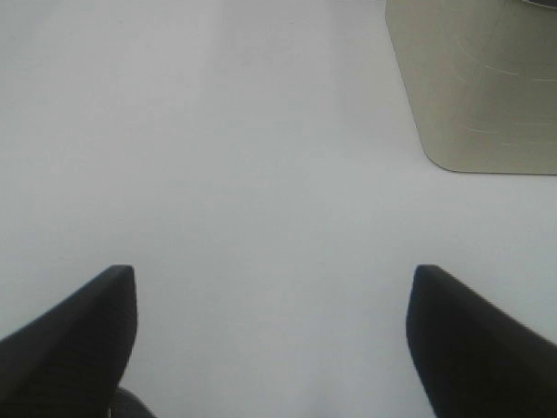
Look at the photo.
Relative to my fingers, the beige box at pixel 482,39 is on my right.
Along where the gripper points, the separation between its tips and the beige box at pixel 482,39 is 27.0 centimeters.
